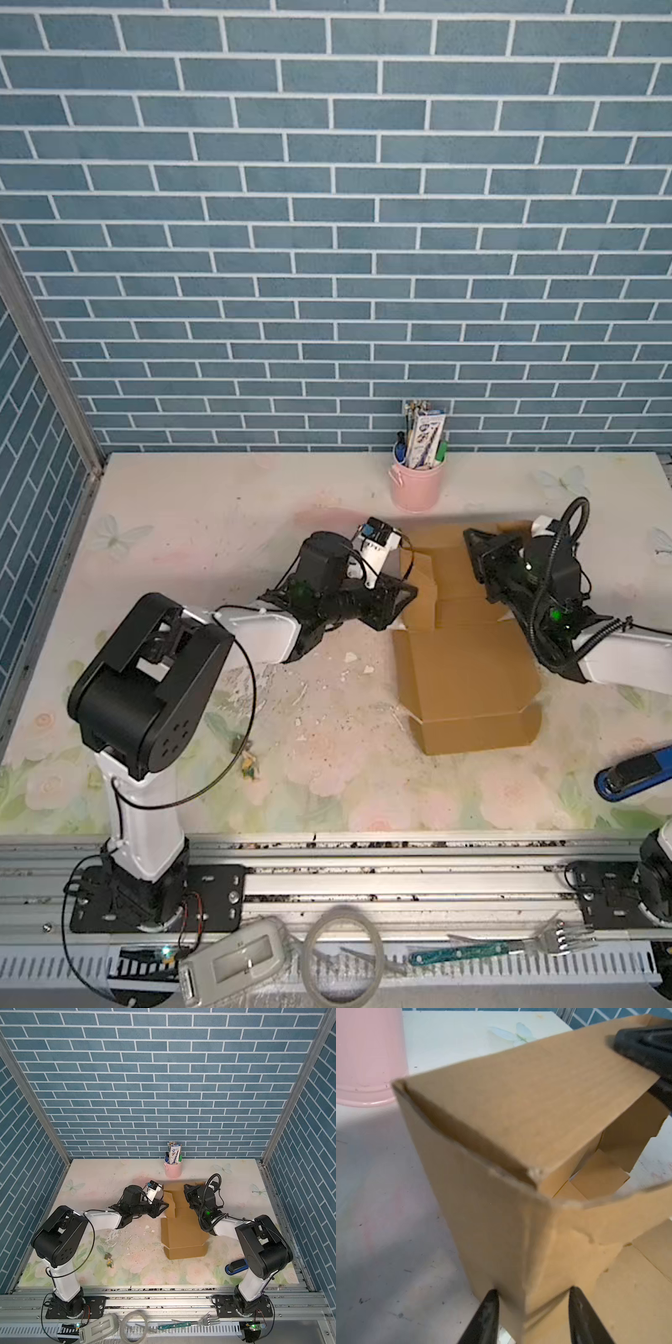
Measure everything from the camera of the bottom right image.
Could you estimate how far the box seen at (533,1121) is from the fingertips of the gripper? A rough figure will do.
approximately 8 cm
